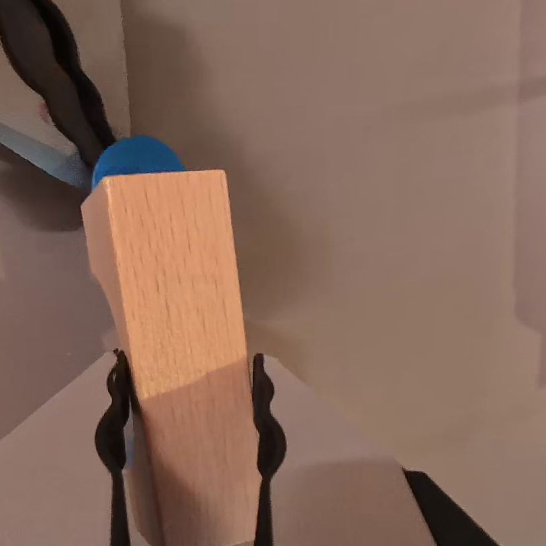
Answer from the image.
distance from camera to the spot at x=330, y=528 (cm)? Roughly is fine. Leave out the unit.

8

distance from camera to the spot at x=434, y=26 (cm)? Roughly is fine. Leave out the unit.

28

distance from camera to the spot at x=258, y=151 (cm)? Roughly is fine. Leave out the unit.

25

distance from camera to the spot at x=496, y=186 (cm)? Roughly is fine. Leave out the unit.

29

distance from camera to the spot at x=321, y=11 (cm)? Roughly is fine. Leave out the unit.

27

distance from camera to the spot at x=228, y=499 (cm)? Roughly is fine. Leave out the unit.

13

